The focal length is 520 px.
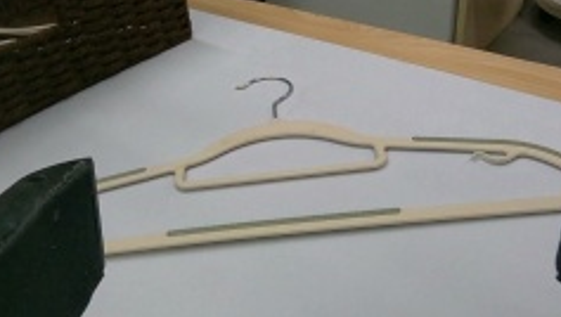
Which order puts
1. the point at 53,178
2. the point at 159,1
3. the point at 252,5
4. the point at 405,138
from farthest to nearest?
the point at 252,5, the point at 159,1, the point at 405,138, the point at 53,178

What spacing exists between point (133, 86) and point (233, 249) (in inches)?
9.93

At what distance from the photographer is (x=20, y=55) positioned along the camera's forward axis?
442 mm

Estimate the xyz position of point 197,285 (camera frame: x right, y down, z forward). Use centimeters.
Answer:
(-4.8, 7.3, 30.0)

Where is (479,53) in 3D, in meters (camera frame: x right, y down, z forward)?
(0.207, -0.109, 0.529)

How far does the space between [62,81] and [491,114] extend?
0.382 metres

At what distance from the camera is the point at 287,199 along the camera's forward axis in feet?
1.154

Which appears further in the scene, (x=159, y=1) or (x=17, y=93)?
(x=159, y=1)

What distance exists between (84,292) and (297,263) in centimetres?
22.6

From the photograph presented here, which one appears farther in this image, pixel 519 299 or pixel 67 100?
pixel 67 100

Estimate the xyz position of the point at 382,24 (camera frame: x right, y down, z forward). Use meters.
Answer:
(0.340, -0.446, 1.702)

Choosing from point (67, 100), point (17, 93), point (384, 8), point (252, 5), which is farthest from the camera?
point (384, 8)

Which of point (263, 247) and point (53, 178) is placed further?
point (263, 247)

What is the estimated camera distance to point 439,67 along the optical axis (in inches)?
20.22

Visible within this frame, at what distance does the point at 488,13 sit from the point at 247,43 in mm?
1379

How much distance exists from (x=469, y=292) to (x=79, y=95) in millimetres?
392

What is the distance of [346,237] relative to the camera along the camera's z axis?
1.046 feet

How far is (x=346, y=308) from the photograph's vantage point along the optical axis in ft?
0.911

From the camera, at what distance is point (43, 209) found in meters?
0.076

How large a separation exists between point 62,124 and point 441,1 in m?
1.343

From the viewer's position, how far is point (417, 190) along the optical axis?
346 mm

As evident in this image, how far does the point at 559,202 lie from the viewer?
319mm

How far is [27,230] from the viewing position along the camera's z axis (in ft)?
0.237
